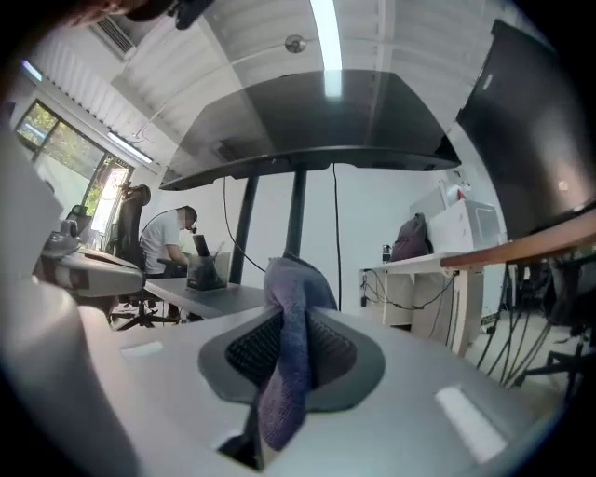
1. which one closer to camera, pixel [306, 276] or pixel [307, 319]? Tell me briefly.
Closer: pixel [307, 319]
2. I want to know how far the cloth at [290, 355] is from the camera. In metres, please. Answer in a sentence.
The depth is 0.081 m.
3. For this image, determine the depth of pixel [240, 255]. In metres, please. Tell me briefly.
Around 0.471 m.
4. how far apart the cloth at [290, 355] and pixel [291, 345]
In metres, please. Tell me briefly.
approx 0.008 m
5. How far is pixel [269, 311] away from pixel [306, 276]? In metres, please. Answer in a sentence.
It comes to 0.042 m.
